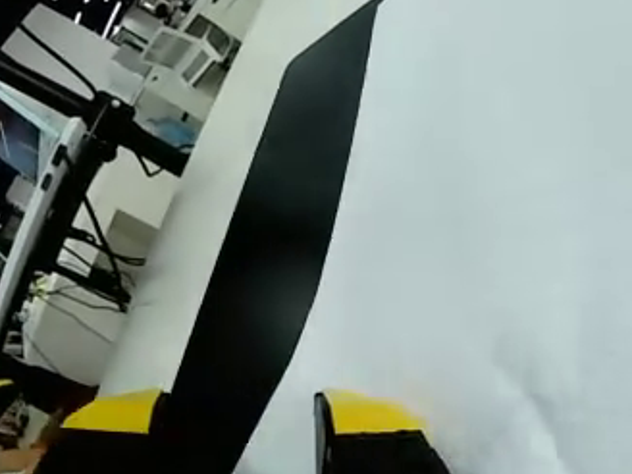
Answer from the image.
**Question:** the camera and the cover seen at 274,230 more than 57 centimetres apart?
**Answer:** no

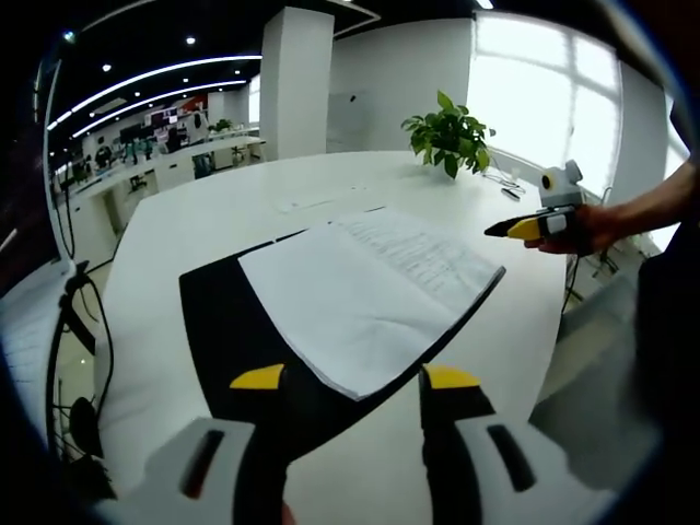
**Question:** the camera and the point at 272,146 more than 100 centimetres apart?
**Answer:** yes

